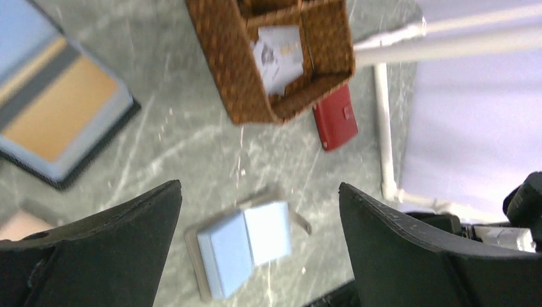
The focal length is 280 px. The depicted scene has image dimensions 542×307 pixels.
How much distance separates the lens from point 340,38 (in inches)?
15.64

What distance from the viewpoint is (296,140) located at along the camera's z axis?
1.478 feet

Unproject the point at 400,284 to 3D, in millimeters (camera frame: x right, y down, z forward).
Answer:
(38, 37, 79)

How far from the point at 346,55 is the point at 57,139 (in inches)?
14.22

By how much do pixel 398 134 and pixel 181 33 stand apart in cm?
62.9

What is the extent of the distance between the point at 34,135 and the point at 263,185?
10.68 inches

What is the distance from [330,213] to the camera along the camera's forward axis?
54.5cm

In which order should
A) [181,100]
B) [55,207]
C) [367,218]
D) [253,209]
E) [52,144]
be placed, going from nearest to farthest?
[367,218] → [52,144] → [55,207] → [181,100] → [253,209]

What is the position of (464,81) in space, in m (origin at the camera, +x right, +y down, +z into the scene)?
(0.529, -0.201, 0.744)

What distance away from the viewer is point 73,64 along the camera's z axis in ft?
0.73

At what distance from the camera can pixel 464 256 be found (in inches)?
2.11

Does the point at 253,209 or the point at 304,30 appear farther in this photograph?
the point at 304,30

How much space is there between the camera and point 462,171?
0.74 meters

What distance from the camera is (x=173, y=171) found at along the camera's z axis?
12.19 inches

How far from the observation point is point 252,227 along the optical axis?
1.248ft

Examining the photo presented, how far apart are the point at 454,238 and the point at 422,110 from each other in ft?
2.81

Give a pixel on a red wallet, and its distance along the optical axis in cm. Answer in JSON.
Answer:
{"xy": [335, 118], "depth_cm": 47.1}

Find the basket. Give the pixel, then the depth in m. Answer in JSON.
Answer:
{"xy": [231, 77], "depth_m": 0.304}

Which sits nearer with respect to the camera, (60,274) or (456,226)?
(60,274)
